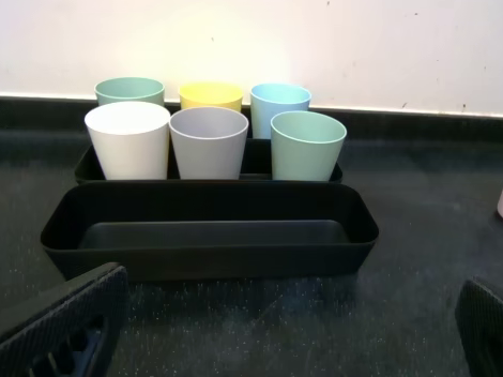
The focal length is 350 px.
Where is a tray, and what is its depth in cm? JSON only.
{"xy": [181, 228], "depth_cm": 33.1}
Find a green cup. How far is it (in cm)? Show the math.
Location: (309, 156)
Endpoints: (272, 146), (341, 146)
Span in the image = 341 - 272 = 69 px
Real span ≈ 6.9 cm
Depth = focal length × real span / span in the image = 350 × 6.9 / 69 = 35.0 cm
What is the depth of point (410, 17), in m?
0.46
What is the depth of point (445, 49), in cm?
49.1
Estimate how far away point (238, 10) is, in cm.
41.5
